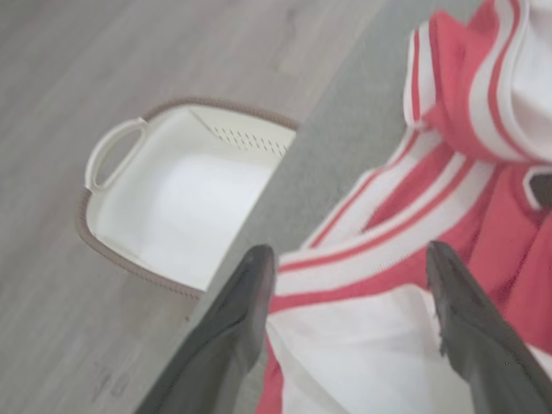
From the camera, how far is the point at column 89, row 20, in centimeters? 104.3 cm
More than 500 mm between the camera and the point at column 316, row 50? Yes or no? yes
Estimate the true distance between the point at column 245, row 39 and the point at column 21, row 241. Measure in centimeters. 55.9 cm
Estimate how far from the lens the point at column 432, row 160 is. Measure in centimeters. 13.6 cm
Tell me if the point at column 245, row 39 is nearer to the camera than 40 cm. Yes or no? no
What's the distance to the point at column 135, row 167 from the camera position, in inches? 22.6 in
